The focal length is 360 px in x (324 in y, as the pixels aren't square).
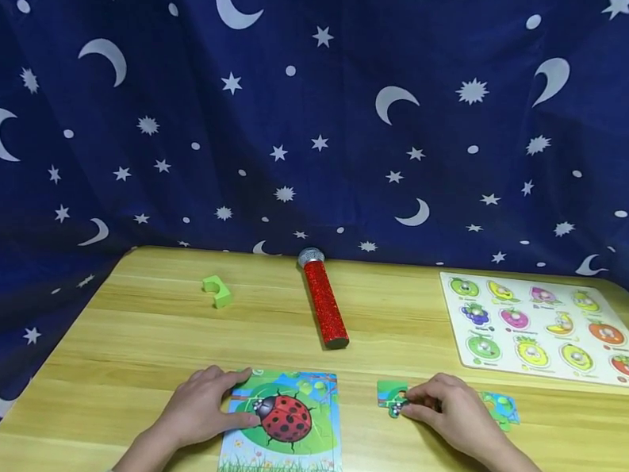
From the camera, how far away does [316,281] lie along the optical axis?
2.139 ft

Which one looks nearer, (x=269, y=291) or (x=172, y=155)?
(x=172, y=155)

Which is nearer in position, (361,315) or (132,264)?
(361,315)

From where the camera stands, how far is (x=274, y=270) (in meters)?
0.730

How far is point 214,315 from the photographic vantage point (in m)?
0.620

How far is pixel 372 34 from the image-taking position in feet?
1.506

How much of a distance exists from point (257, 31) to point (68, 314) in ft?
1.826

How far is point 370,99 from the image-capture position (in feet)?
1.729

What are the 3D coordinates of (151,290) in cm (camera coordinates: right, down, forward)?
(-30.1, 11.2, 65.9)

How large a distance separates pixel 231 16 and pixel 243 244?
43.7 centimetres

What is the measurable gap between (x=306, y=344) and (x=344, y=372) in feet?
0.253

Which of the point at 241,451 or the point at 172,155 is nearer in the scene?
the point at 241,451

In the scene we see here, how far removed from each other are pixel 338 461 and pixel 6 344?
0.451 meters

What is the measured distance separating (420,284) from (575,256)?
0.956 ft

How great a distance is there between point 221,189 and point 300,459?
468 millimetres

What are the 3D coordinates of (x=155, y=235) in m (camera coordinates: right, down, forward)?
(-0.320, 0.000, 0.720)

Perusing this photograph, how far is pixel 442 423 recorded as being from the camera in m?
0.450

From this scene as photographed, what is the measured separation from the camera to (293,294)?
0.673m

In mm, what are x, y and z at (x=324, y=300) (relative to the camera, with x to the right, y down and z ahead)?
(16, 121, 620)

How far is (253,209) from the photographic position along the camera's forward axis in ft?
2.177

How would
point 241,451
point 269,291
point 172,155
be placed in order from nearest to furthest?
1. point 241,451
2. point 172,155
3. point 269,291

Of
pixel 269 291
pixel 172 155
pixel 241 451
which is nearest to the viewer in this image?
pixel 241 451

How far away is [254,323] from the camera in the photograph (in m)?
0.612
